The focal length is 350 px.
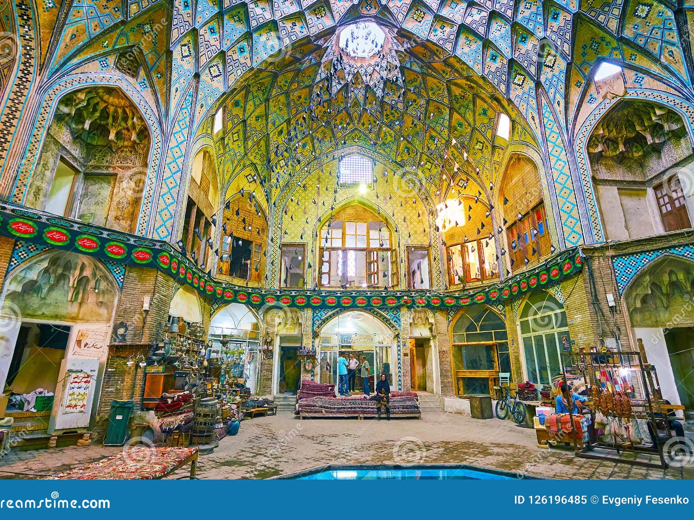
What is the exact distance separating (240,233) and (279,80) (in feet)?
24.1

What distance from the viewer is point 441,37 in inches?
582

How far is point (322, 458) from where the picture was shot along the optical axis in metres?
6.44

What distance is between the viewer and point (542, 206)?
13667mm

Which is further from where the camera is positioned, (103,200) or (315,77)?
(315,77)

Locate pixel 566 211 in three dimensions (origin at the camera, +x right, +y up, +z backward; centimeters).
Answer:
(746, 166, -1206)

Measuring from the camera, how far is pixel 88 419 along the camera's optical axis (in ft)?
28.2

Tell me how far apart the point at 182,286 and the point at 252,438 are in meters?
6.40

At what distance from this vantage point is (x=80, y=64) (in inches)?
385

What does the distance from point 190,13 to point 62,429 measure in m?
12.6

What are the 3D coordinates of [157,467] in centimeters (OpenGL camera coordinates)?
(-215, -236, -397)

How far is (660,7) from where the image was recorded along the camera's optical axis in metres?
10.5

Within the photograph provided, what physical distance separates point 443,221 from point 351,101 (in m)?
8.21

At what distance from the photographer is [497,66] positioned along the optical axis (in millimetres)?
14045

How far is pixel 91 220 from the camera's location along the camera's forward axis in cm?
1105

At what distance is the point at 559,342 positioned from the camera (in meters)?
12.5

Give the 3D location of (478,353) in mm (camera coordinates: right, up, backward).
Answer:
(6152, -4353, -16554)

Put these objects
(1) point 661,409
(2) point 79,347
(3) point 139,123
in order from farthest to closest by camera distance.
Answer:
(3) point 139,123, (2) point 79,347, (1) point 661,409

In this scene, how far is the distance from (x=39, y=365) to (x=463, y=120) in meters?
18.9

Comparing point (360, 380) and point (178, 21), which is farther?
point (360, 380)

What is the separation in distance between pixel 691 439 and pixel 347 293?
40.8 ft

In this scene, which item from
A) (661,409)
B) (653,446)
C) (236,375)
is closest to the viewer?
(653,446)
